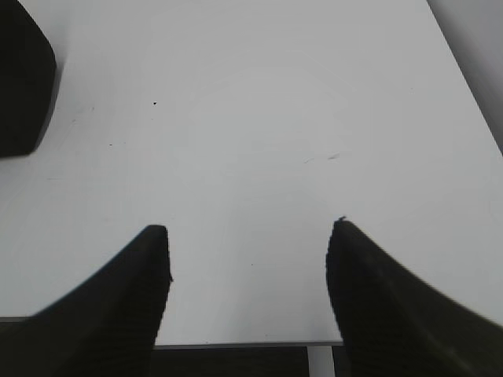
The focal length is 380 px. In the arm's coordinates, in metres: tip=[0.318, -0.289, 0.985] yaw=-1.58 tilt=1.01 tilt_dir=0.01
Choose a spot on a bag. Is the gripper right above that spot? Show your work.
Bag: pixel (24, 78)
Going straight down, the gripper lands at: (253, 362)
Gap right in the picture ≈ -0.231 m
Gap up in the picture ≈ 0.266 m
Picture right, in the arm's axes = (cos(yaw), sin(yaw)) = (cos(-1.58), sin(-1.58)) = (-0.009, -1.000)
Picture up, in the arm's axes = (-sin(yaw), cos(yaw)) = (1.000, -0.009)
Move = gap right × picture right + gap up × picture up = -0.231 × (-0.009, -1.000) + 0.266 × (1.000, -0.009) = (0.268, 0.229) m
Goal = tip + move = (0.318, -0.289) + (0.268, 0.229) = (0.586, -0.060) m
Distance to move = √(0.268² + 0.229²) = 0.353 m
Lined up (within 0.02 m)? 0.353 ≥ 0.02, so no
